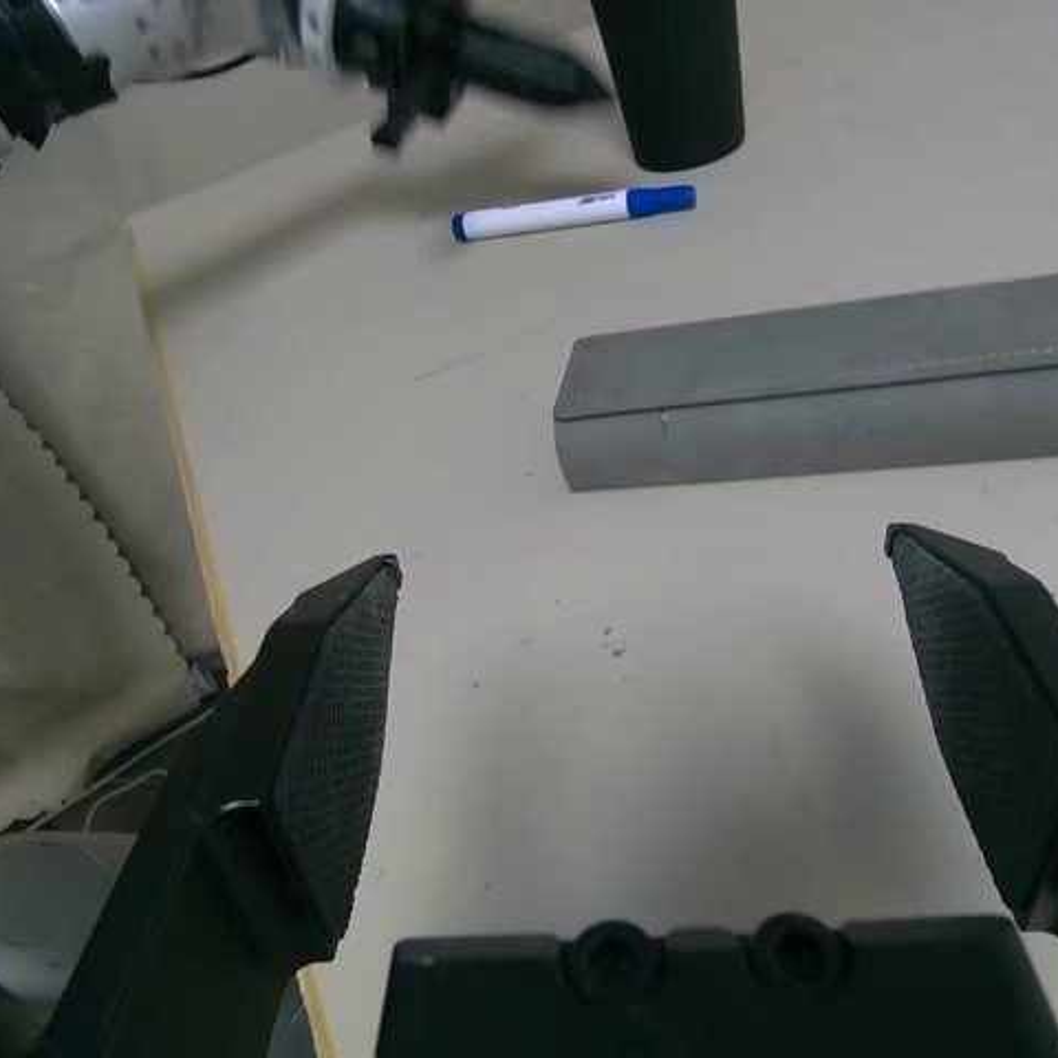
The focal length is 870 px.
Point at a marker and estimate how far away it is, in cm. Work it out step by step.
Position in the image: (631, 203)
Edges: (452, 229), (695, 195)
Apparent span = √((695 − 452)² + (229 − 195)²) = 245 px
Physical span ≈ 11.6 cm
Depth = focal length × physical span ÷ apparent span = 870 × 11.6 ÷ 245 = 41.2 cm
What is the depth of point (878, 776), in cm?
18.0
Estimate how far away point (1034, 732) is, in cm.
8.7
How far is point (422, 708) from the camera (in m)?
0.218
